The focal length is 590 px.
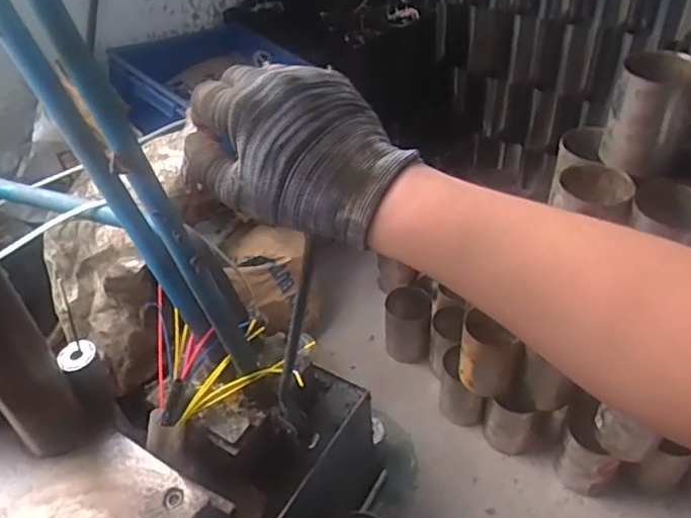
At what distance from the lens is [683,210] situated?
75.3 centimetres

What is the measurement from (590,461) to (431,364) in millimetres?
340

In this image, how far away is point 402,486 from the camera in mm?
1023

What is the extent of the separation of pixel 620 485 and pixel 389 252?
2.849 ft

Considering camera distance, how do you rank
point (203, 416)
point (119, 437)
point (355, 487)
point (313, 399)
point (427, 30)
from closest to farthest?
point (119, 437)
point (203, 416)
point (313, 399)
point (355, 487)
point (427, 30)

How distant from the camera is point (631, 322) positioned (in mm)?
302

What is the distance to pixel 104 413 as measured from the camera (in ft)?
2.087

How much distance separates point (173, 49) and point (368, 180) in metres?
0.997

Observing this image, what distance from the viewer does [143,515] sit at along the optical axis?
1.842ft

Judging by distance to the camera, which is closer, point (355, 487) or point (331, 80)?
point (331, 80)

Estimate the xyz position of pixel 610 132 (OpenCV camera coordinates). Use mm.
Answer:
(344, -165, 770)

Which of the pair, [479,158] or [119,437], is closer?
[119,437]

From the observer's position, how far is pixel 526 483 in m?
1.022

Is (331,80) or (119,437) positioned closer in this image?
(331,80)

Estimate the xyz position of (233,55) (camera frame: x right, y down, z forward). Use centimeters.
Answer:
(-25.9, -47.0, 134.5)

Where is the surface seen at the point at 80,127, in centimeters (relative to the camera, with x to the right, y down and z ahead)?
(-25.0, -12.4, 55.2)

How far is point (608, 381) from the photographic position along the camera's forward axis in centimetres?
32.7

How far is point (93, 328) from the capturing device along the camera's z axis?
0.785m

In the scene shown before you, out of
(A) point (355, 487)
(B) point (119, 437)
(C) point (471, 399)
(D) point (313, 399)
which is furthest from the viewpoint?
(C) point (471, 399)

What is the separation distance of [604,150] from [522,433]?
491 millimetres

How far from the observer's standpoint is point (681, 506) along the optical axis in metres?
0.954

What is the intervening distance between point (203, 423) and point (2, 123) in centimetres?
68.4

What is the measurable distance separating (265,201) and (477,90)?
50.31 inches
